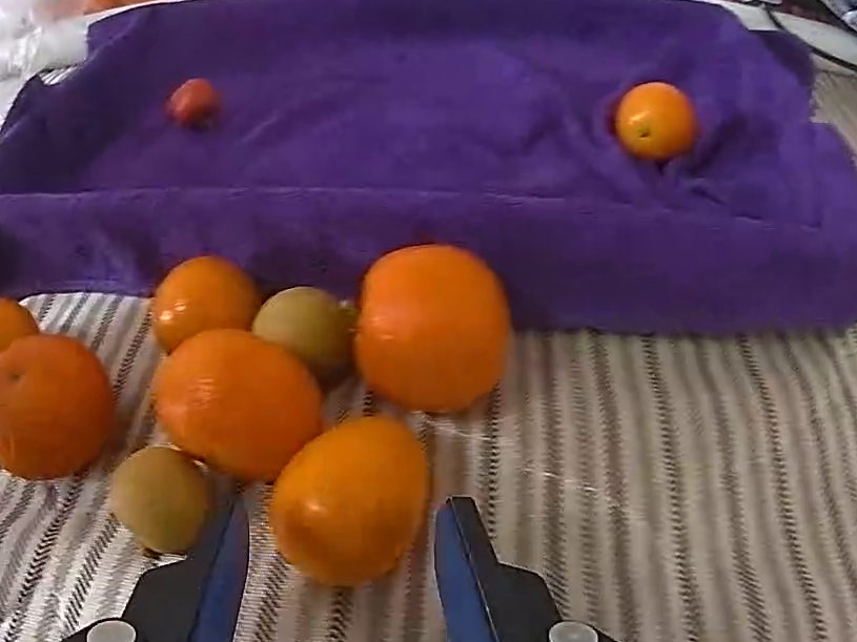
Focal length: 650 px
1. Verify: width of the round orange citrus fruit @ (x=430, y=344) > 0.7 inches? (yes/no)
Yes
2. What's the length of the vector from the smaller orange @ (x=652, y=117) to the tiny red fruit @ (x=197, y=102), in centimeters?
My estimate is 19 centimeters.
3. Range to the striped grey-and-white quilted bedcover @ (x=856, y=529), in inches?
The striped grey-and-white quilted bedcover @ (x=856, y=529) sits about 5 inches away.
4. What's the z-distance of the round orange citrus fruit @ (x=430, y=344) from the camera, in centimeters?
Approximately 15 centimeters.
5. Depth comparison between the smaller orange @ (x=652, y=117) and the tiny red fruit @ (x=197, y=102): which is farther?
It would be the tiny red fruit.
